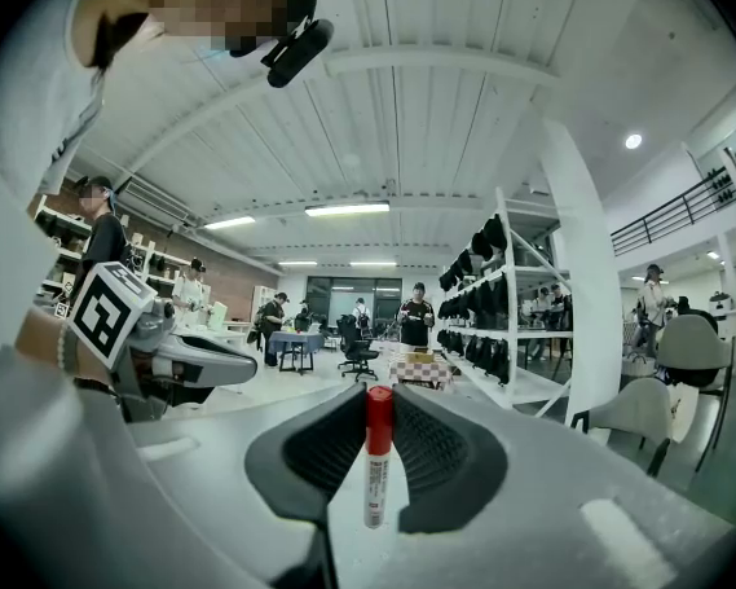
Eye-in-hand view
In this photo, of pixel (227, 264) and pixel (532, 219), the more distant one is pixel (227, 264).
Of pixel (502, 290) and pixel (510, 155), the camera is farther from pixel (510, 155).
Of pixel (265, 373) and pixel (417, 136), the one sitting further away is pixel (265, 373).
In this image, the depth of pixel (248, 194) is roughly 2.65 m.
Taking depth into account, pixel (532, 219) and pixel (265, 373) are 4.06 m apart.
The distance separating pixel (227, 264) and pixel (502, 290) is roughly 5.91 m.
The distance from pixel (510, 155) to pixel (248, 194) is 3.58 m.
